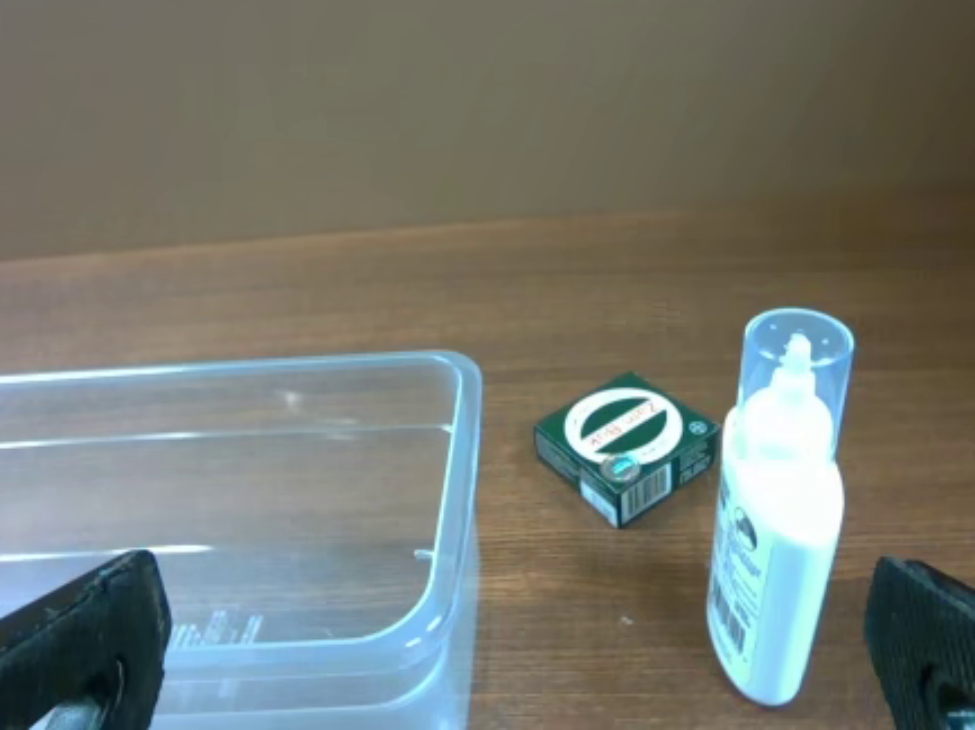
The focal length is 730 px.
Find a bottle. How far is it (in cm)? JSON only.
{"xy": [780, 483], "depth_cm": 21.3}
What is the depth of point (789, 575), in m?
0.215
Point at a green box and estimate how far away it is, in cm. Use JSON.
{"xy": [624, 440], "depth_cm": 34.1}
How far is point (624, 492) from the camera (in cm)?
31.9
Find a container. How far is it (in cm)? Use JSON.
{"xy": [275, 469], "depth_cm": 38.2}
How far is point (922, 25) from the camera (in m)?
0.538
